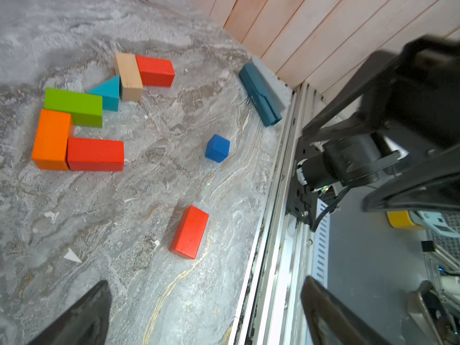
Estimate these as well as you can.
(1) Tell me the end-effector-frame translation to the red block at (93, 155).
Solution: 13.2 cm to the left / 0.6 cm up / 15.1 cm forward.
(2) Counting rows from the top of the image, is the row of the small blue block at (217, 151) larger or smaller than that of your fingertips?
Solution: Smaller.
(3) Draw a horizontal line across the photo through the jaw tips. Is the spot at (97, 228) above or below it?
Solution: Above.
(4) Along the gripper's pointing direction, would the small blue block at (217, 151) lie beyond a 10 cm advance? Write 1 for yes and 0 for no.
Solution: 1
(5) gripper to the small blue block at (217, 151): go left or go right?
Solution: Right.
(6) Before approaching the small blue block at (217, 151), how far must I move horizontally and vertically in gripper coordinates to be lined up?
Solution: 1.9 cm to the right / 2.1 cm down.
